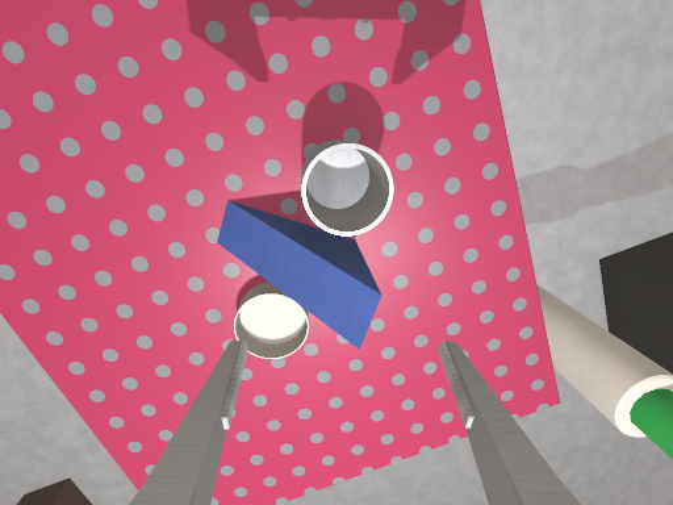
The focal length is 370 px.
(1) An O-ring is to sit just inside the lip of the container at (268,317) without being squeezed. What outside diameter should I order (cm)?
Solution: 6.7 cm
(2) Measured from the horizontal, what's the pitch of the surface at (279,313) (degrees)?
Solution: 0 degrees
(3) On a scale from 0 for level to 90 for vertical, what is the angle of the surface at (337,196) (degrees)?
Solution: 0 degrees
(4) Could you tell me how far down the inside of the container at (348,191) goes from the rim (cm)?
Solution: 8.0 cm
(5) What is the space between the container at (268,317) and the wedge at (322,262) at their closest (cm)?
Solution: 2.1 cm
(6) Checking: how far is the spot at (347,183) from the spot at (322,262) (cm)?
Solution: 9.9 cm
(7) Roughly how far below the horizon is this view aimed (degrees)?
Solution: 71 degrees
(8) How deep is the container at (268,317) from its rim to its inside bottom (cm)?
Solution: 2.4 cm
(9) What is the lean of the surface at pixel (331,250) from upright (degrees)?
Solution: 0 degrees
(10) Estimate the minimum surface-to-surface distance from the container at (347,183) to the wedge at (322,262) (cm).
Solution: 1.9 cm
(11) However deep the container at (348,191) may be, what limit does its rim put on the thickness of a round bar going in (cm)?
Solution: 5.8 cm
